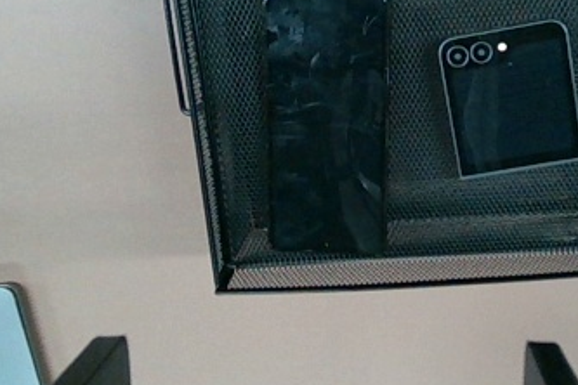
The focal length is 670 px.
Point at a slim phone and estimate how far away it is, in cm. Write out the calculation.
Position in the image: (327, 120)
Endpoints: (268, 122), (384, 122)
Apparent span = 384 - 268 = 116 px
True span: about 6.7 cm
Distance from the camera = focal length * true span / apparent span = 670 * 6.7 / 116 = 38.7 cm
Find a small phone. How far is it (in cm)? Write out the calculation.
Position in the image: (512, 99)
Endpoints: (500, 30), (524, 166)
Apparent span = sqrt((524 - 500)^2 + (166 - 30)^2) = 138 px
True span: about 7.9 cm
Distance from the camera = focal length * true span / apparent span = 670 * 7.9 / 138 = 38.4 cm
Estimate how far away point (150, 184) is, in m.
0.549
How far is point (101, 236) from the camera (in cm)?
56.1
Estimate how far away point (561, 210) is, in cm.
47.1
